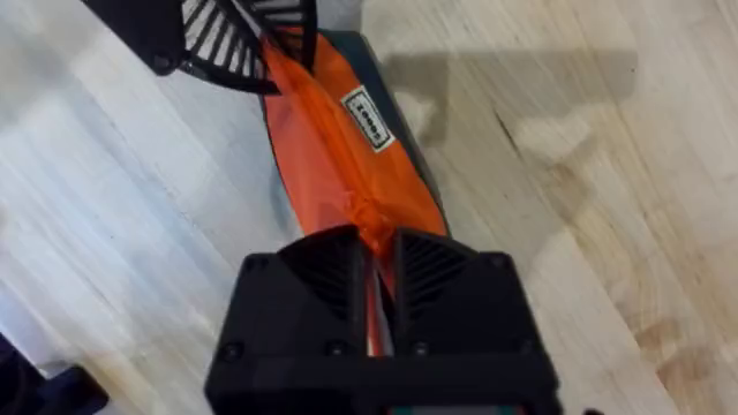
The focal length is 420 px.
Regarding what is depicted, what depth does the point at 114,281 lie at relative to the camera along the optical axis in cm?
34.5

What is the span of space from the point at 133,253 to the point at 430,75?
0.266 meters

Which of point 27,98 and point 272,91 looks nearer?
point 272,91

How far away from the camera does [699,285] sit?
0.969 feet

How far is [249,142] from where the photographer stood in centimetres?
30.0

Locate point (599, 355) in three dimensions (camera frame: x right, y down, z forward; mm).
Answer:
(170, 117, 318)

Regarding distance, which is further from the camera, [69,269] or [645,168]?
[69,269]

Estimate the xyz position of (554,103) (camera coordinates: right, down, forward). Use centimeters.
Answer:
(11.6, -6.3, 27.2)

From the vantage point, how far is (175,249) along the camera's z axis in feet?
1.085

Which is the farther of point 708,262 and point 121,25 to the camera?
point 708,262

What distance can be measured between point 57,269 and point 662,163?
1.517 ft

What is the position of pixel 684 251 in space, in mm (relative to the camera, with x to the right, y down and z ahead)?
(213, 35, 290)

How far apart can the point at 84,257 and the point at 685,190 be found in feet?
1.469

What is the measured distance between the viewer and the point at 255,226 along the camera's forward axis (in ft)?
1.043

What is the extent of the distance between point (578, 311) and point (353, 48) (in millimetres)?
244

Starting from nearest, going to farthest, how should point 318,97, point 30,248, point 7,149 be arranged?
1. point 318,97
2. point 7,149
3. point 30,248

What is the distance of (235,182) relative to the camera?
0.310m

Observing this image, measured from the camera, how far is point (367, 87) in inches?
9.96

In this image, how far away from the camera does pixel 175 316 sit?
348 mm

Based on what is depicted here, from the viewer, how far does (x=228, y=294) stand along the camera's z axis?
33.7 centimetres

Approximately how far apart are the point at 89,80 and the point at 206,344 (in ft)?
0.727

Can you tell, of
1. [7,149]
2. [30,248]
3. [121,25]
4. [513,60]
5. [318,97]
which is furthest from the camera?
[30,248]

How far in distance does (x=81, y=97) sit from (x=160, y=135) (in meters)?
0.063
